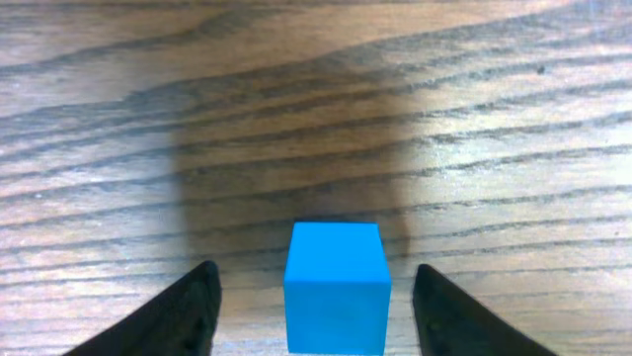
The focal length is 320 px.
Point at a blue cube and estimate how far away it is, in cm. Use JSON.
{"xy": [334, 287], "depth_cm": 7.4}
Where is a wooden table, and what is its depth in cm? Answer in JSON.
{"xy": [296, 119], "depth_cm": 8.6}
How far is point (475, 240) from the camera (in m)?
0.10
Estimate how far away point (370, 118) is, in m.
0.09
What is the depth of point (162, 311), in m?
0.07
